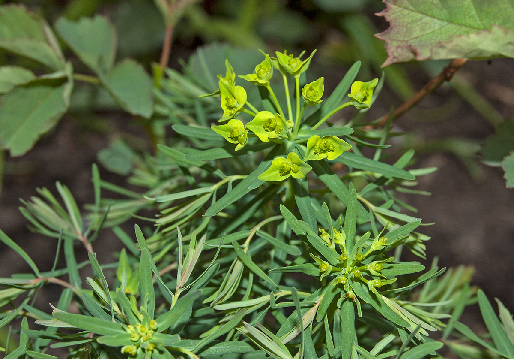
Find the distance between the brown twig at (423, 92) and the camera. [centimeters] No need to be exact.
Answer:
Close to 15 centimeters.
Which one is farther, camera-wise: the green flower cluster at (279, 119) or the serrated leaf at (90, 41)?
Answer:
The serrated leaf, by depth.
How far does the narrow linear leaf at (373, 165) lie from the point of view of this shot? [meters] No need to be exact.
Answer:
The camera is 0.12 meters from the narrow linear leaf at (373, 165).
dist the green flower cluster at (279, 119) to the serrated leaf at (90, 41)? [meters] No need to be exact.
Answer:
I get 0.10 meters.
